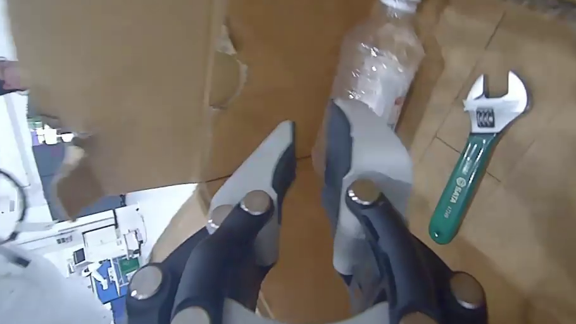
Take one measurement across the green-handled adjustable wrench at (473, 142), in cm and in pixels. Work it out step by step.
Real size ≈ 13.4 cm
Edge pixels: (430, 220), (513, 72)
Size in pixels = √((513 - 430)² + (220 - 72)²) = 170 px
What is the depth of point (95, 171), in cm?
23.8
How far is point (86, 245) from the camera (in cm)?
549.5
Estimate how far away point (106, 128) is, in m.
0.23
